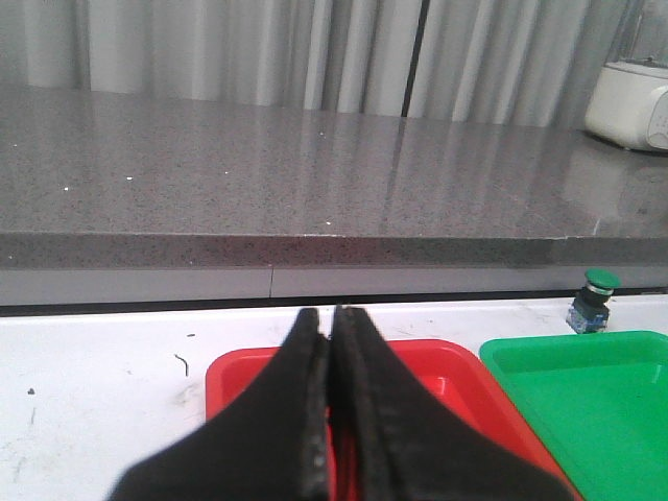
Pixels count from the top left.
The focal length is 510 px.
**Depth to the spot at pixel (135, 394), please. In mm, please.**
455 mm

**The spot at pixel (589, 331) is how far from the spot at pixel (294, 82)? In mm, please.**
817 mm

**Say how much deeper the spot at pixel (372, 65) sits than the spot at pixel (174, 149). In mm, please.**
397 mm

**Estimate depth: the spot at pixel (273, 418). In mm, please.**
73 mm

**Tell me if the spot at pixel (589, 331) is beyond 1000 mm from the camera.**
no

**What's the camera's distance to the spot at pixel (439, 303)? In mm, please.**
658 mm

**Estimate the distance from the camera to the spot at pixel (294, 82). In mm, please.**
1173 mm

